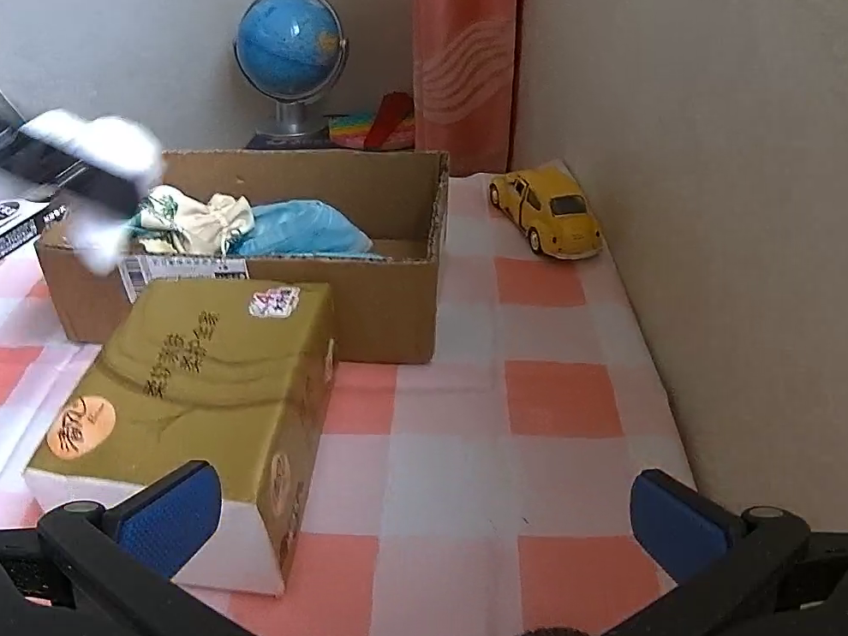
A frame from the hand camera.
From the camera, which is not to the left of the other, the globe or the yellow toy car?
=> the yellow toy car
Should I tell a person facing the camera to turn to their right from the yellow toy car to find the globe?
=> yes
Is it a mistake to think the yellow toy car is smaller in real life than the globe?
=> no
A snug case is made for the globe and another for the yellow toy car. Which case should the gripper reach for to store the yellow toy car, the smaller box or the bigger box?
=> the smaller box
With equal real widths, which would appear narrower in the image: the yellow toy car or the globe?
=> the globe
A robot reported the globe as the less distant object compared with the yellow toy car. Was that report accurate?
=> no
